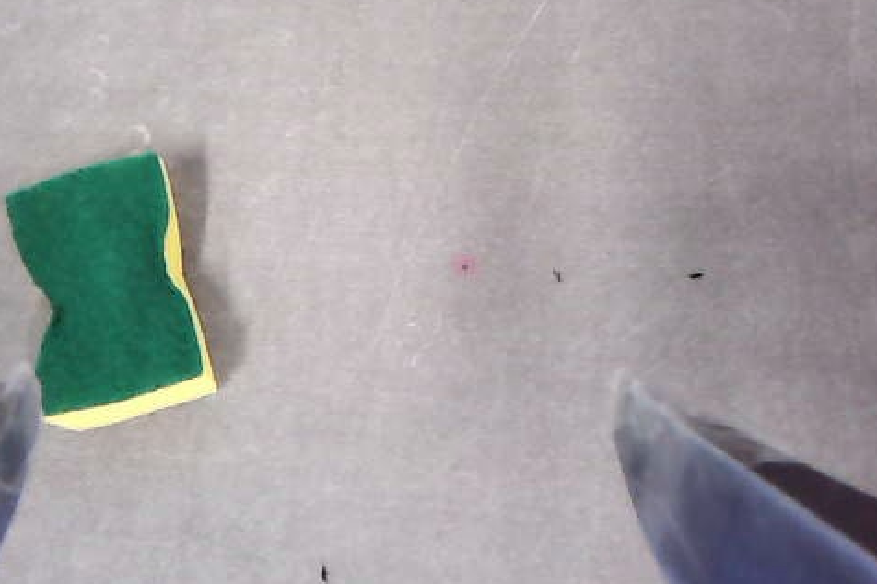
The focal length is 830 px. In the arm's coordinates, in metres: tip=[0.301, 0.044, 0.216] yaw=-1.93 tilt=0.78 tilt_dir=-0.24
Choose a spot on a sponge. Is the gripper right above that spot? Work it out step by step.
Sponge: pixel (96, 229)
Spot straight below the gripper: (385, 507)
Offset right in the picture: about -0.114 m
Offset up in the picture: about 0.105 m
Picture right, in the arm's axes = (cos(yaw), sin(yaw)) = (cos(-1.93), sin(-1.93)) = (-0.352, -0.936)
Picture up, in the arm's axes = (-sin(yaw), cos(yaw)) = (0.936, -0.352)
Move = offset right * picture right + offset up * picture up = -0.114 * (-0.352, -0.936) + 0.105 * (0.936, -0.352) = (0.138, 0.070) m
New position = tip + move = (0.301, 0.044) + (0.138, 0.070) = (0.439, 0.114) m
Distance to move = sqrt(0.138^2 + 0.070^2) = 0.155 m
Lined up (within 0.02 m)? 0.155 >= 0.02, so no
